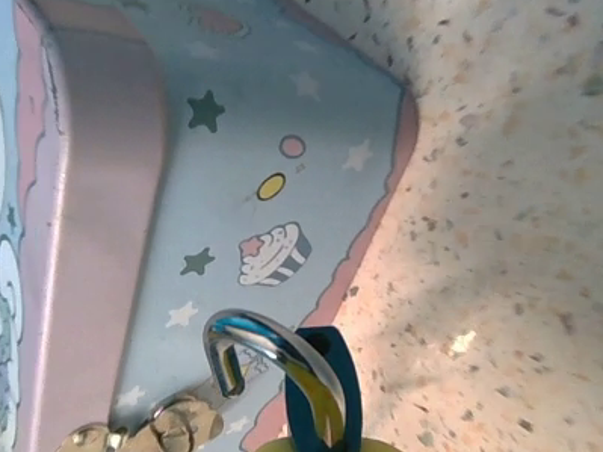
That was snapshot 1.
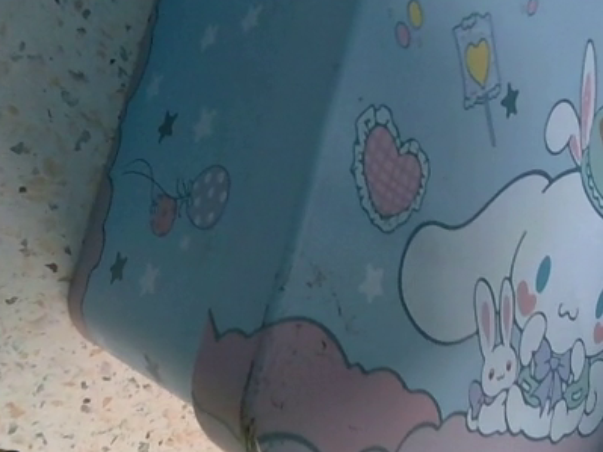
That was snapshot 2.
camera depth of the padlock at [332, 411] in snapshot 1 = 8.3 centimetres
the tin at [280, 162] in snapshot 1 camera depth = 10.8 centimetres
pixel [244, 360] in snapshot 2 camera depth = 8.0 centimetres
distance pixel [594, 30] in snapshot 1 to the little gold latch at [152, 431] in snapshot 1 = 11.8 centimetres
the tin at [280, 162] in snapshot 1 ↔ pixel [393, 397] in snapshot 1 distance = 6.6 centimetres
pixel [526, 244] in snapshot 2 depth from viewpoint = 12.0 centimetres
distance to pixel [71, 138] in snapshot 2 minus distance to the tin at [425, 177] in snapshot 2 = 3.6 centimetres
